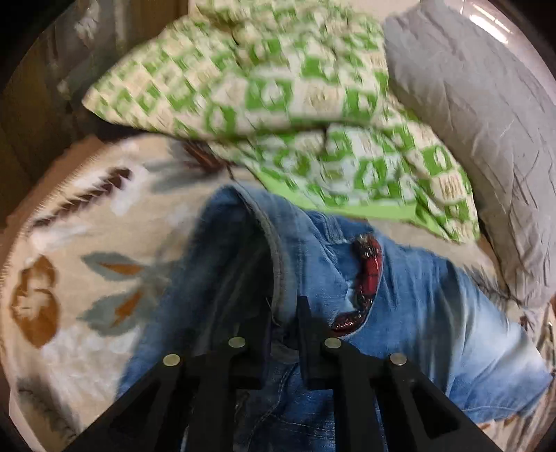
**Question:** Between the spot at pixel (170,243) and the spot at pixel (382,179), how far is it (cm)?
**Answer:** Approx. 22.4 centimetres.

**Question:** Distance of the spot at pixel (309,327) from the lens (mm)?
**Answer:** Approx. 88 millimetres.

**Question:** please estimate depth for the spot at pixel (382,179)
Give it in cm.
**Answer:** Approx. 20.9 centimetres.

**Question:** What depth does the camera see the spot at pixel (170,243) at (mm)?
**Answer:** Approx. 174 millimetres.

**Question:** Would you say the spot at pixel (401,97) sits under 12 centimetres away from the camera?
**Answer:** Nope.

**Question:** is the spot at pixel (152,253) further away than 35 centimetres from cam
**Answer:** Nope.

